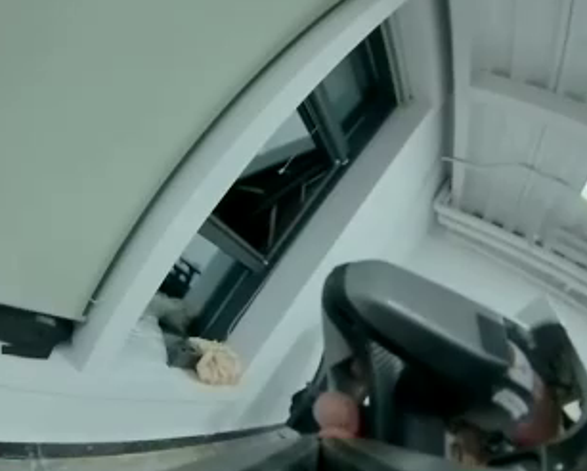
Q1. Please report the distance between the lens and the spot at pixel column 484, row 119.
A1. 1.77 metres.

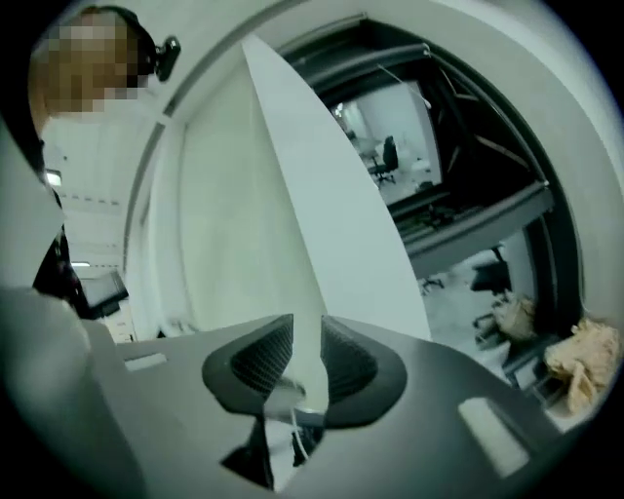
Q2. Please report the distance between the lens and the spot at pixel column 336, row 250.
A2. 0.13 metres.

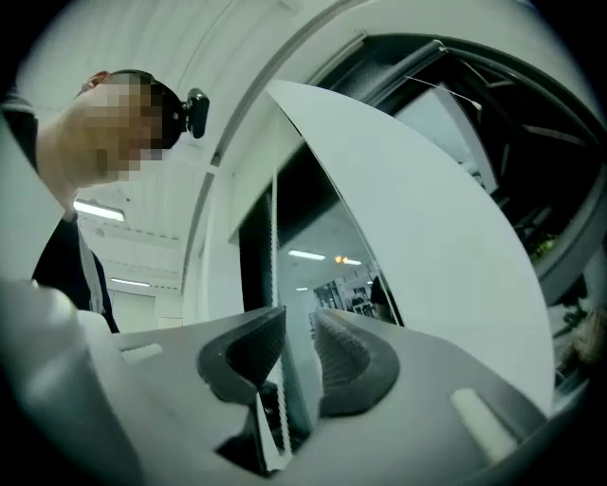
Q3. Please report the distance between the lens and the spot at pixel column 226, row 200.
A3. 0.98 metres.

